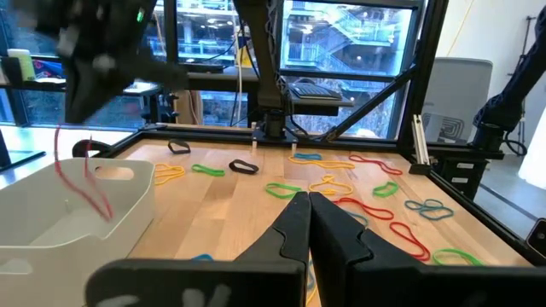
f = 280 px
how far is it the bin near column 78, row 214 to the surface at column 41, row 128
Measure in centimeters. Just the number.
341.1
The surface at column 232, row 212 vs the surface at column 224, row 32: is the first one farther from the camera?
No.
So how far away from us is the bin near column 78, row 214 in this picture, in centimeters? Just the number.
40.0
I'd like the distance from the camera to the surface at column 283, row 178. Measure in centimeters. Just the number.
56.6
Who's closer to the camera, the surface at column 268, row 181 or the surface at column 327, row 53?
surface at column 268, row 181
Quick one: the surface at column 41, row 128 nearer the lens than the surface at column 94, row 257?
No.
